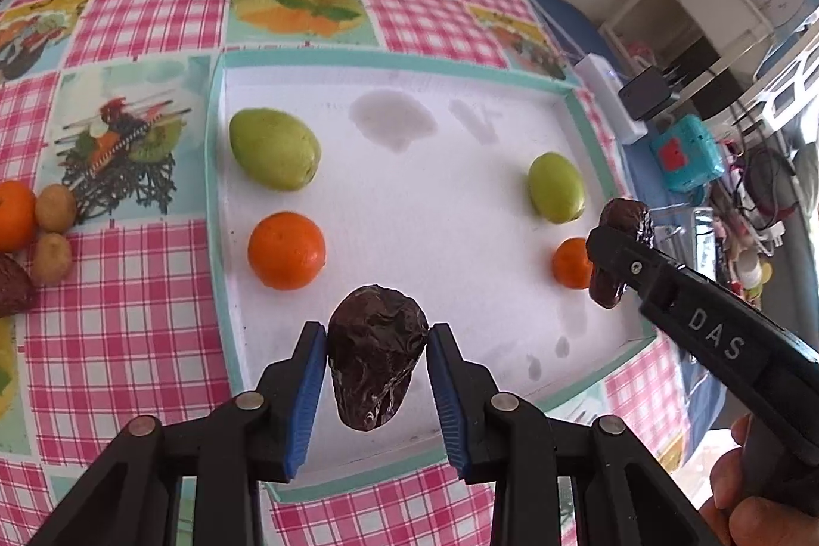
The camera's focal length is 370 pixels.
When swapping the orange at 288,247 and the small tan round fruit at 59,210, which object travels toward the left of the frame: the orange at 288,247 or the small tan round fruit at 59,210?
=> The orange.
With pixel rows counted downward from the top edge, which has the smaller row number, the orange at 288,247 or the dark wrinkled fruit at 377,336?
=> The orange.
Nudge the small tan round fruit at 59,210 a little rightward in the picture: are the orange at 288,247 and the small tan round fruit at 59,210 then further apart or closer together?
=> Closer together.
